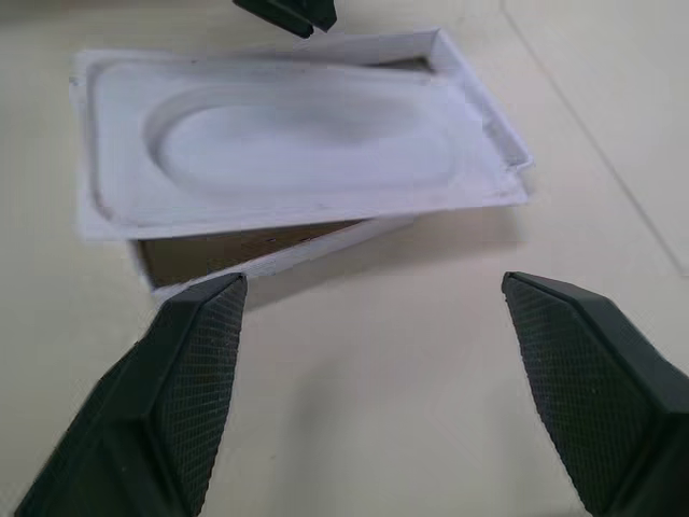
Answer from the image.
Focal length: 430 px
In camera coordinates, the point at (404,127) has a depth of 0.203 meters.
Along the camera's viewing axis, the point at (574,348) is 0.072 meters out.
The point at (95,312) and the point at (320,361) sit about 0.080 meters from each other.
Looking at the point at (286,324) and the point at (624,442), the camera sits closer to the point at (624,442).
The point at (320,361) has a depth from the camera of 0.155 meters.
